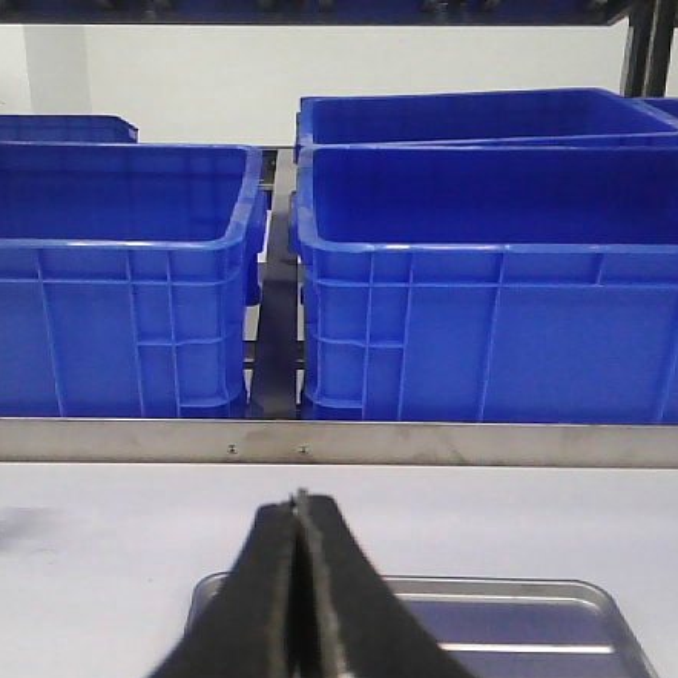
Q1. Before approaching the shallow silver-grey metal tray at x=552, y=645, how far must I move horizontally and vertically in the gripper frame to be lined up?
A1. right by 5.3 inches / down by 8.3 inches

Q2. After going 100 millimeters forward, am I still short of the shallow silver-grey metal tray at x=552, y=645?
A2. yes

